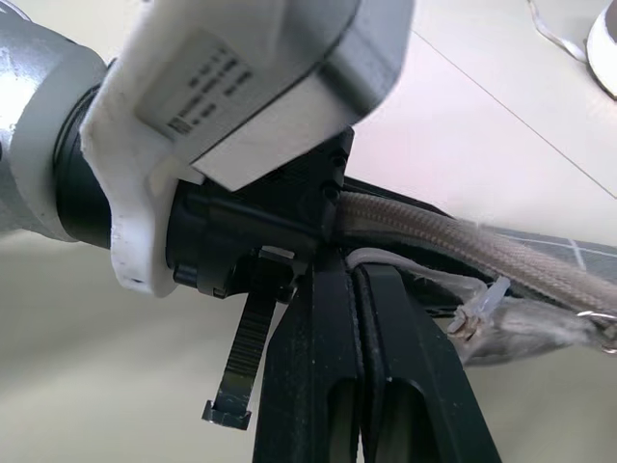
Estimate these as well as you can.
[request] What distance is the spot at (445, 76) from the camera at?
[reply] 293 mm
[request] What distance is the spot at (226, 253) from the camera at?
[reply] 95 mm
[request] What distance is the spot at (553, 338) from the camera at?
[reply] 93 mm
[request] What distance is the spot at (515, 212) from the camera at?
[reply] 212 mm
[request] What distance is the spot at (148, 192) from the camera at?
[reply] 77 mm
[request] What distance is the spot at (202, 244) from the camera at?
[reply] 95 mm
